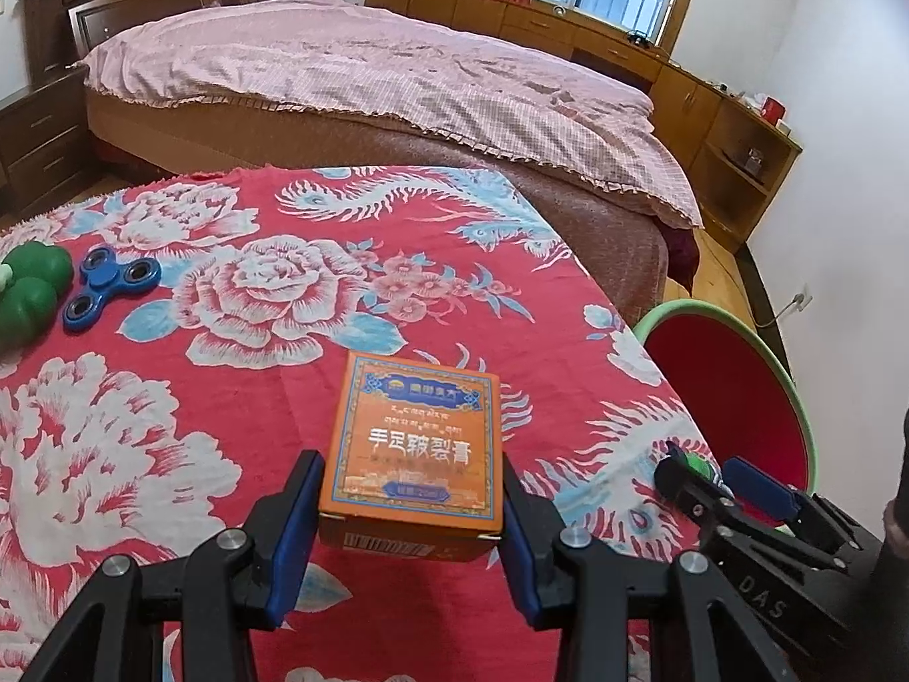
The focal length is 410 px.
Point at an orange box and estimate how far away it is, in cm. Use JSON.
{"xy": [415, 457], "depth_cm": 9.7}
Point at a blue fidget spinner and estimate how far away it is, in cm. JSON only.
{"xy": [104, 279], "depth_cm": 19.9}
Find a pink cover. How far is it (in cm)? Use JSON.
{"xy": [281, 63], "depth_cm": 79.0}
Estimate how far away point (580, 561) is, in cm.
6.9
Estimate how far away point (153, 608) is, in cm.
6.0
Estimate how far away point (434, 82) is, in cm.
70.5
